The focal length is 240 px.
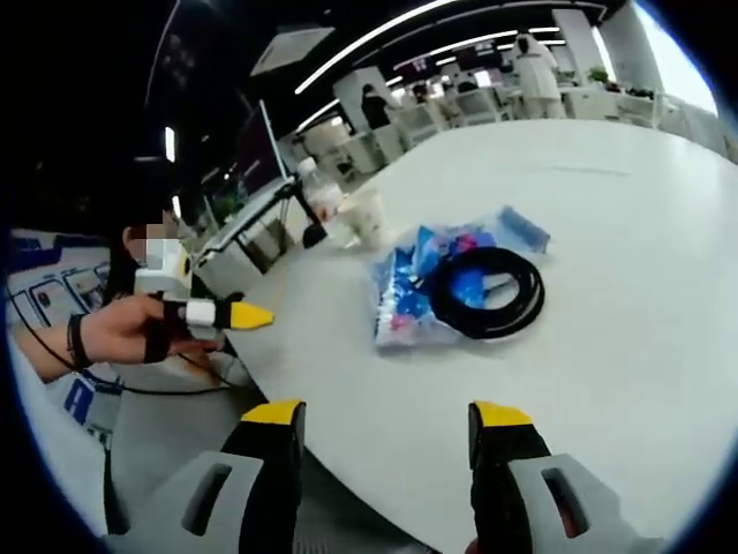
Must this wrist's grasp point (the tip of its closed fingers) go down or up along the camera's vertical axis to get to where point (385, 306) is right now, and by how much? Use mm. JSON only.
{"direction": "up", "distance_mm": 36}

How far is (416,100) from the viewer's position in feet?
7.368

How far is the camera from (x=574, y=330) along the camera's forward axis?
155mm

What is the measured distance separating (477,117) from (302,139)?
335.1cm

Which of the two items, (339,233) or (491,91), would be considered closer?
(339,233)

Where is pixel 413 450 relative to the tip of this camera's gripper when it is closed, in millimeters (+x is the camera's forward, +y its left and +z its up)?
(26, -14, -67)

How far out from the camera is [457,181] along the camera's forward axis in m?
0.456

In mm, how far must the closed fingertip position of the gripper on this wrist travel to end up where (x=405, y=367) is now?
88

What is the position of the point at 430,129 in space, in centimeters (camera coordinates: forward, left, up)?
(242.0, -59.6, 187.7)

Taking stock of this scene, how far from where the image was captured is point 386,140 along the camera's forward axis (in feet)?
9.754

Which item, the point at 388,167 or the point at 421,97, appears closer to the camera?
the point at 388,167

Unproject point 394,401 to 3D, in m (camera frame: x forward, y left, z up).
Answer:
(0.193, -0.012, -0.096)

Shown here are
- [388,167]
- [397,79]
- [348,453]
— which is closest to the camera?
[348,453]

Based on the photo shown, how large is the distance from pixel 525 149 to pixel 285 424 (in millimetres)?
682

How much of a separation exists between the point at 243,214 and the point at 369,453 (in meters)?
0.620

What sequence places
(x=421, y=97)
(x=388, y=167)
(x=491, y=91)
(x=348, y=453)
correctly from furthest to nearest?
(x=421, y=97)
(x=491, y=91)
(x=388, y=167)
(x=348, y=453)

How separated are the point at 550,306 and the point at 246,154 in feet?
2.716

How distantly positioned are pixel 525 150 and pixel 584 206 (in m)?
0.314

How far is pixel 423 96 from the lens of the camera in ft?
7.354

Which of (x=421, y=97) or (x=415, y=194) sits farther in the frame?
(x=421, y=97)

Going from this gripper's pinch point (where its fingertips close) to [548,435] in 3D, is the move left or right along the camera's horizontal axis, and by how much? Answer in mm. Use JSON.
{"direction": "right", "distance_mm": 103}

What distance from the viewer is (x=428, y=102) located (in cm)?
217.6

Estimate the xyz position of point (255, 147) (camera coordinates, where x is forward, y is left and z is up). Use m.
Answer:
(0.539, 0.351, 0.397)

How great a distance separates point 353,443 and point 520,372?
0.149 metres

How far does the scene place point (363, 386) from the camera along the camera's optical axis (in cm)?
21.8

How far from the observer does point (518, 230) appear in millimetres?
248

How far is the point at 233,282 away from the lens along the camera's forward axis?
4.823ft
